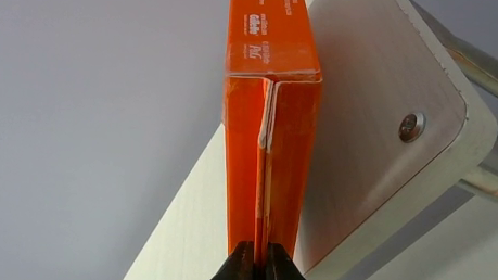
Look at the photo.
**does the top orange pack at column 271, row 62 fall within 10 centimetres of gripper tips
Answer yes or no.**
Yes.

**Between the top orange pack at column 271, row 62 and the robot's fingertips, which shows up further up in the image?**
The top orange pack at column 271, row 62.

